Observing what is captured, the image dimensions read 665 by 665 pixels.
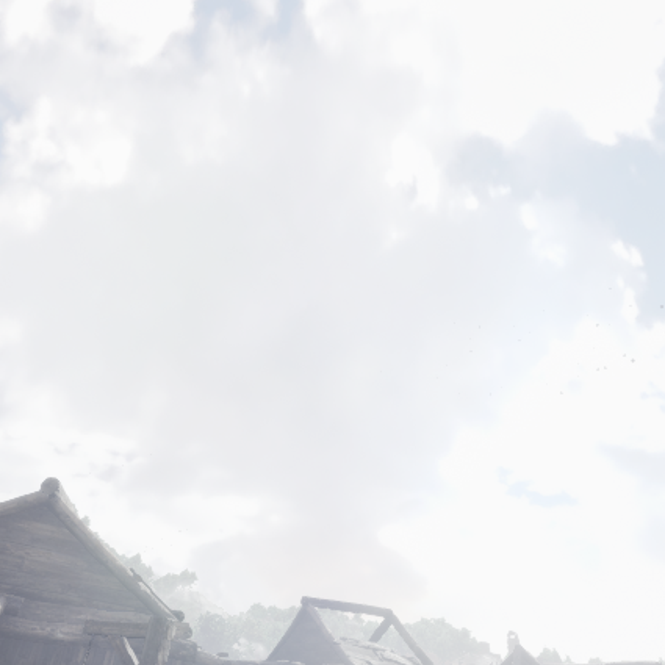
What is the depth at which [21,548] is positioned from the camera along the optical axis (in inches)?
469

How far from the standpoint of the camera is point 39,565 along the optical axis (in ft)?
39.1

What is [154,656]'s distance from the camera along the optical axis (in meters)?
6.88

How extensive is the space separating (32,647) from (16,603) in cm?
107

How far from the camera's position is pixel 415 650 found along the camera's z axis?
75.9 ft

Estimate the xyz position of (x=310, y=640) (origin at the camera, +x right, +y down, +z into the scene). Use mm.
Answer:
(-1113, 14785, 22821)

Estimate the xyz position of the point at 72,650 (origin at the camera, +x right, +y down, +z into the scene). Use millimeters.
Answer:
(-6248, 7701, 11241)

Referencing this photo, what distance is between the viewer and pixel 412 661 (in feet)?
73.5

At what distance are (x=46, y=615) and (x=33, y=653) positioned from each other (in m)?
0.79

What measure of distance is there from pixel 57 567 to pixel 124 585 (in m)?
1.75

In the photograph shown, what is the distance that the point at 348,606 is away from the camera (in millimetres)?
24771

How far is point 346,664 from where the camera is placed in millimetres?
19905

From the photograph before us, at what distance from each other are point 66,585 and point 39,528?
5.31 feet

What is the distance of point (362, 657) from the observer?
2063 cm

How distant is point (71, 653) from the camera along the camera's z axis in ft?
36.7

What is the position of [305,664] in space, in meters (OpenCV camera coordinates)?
(-1.31, 15.63, 22.37)
